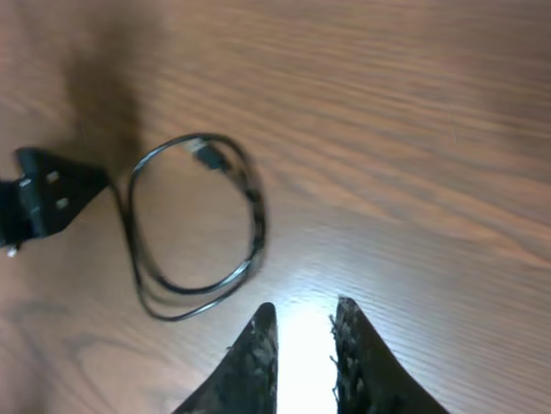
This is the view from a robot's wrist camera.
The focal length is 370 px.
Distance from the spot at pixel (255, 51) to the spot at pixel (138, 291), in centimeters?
24.0 centimeters.
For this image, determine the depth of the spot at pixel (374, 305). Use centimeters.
26.9 centimeters.
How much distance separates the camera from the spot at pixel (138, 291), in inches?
13.9 inches.
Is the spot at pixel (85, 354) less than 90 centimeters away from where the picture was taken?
Yes.
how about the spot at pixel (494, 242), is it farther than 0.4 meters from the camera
No.
